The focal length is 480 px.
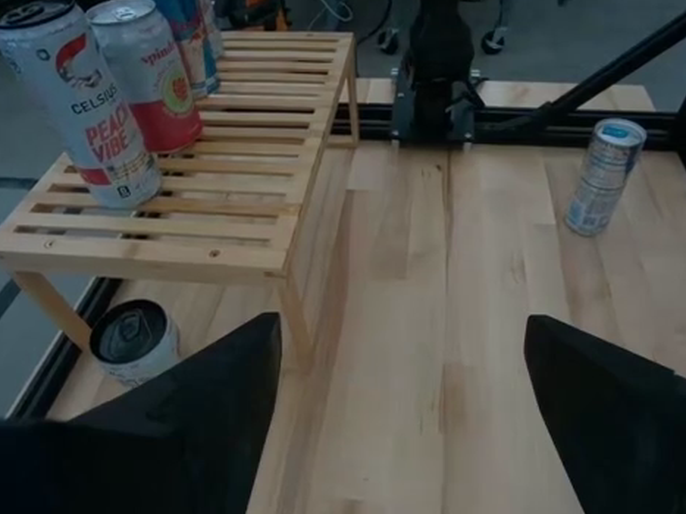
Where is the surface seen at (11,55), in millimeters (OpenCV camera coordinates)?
(-210, -128, 313)

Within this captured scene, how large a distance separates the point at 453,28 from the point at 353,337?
407 millimetres

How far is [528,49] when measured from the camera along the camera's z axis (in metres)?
2.69

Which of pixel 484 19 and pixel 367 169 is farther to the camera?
pixel 484 19

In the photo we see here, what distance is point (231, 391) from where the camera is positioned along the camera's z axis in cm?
7.5

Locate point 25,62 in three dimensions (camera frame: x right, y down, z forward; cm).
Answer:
(-20.2, -12.4, 31.4)

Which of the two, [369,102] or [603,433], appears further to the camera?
[369,102]

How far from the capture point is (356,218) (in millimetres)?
628

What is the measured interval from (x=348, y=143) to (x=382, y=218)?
0.17 m

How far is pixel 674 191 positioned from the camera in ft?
2.01

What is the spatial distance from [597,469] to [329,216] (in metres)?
0.57

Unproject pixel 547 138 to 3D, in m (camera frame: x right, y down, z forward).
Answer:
(0.306, -0.177, 0.693)

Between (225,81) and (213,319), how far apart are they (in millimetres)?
270

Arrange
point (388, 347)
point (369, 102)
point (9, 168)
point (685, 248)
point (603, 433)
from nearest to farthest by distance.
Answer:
1. point (603, 433)
2. point (388, 347)
3. point (685, 248)
4. point (369, 102)
5. point (9, 168)

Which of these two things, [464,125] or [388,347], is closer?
[388,347]

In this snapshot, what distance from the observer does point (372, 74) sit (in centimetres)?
262.6

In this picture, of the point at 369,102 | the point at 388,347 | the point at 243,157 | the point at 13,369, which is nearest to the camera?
the point at 243,157

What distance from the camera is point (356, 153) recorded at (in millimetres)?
721

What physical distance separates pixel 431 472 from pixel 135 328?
0.27 m

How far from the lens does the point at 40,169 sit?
7.455 ft

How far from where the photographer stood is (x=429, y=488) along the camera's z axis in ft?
1.31

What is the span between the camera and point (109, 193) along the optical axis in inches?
15.71

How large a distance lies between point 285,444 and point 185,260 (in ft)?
0.63
